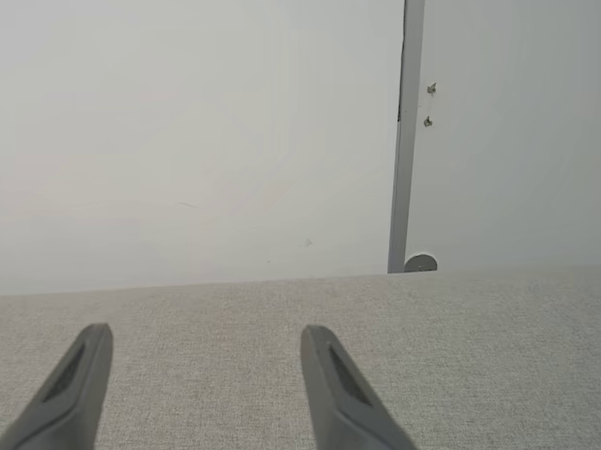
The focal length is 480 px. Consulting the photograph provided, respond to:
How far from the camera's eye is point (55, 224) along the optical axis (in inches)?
22.53

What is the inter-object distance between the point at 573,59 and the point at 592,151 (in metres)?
0.11

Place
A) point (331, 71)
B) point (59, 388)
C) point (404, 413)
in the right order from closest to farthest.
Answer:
point (59, 388) → point (404, 413) → point (331, 71)

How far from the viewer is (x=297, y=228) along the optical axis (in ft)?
2.00

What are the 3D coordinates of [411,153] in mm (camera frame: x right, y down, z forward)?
(127, -83, 615)

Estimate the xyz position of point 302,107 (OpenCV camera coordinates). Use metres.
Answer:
(0.000, -0.132, 0.559)

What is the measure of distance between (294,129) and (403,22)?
0.507 ft

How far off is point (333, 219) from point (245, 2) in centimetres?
26.6

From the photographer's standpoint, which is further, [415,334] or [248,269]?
[248,269]

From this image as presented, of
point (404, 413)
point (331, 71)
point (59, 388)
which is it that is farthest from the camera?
point (331, 71)

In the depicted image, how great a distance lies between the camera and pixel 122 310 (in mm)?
381

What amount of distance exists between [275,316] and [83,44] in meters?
0.38

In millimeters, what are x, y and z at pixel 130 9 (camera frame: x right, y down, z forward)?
(-181, -233, 501)

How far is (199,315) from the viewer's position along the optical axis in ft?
1.21

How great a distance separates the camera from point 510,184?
25.58 inches

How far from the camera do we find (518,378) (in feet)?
1.00

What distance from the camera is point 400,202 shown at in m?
0.63

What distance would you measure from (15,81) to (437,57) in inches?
18.83

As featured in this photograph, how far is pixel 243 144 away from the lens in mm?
566

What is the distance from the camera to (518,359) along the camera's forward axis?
0.32m

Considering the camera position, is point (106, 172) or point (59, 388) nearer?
point (59, 388)

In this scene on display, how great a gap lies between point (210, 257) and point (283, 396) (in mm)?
351

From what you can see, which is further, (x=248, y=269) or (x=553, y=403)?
(x=248, y=269)
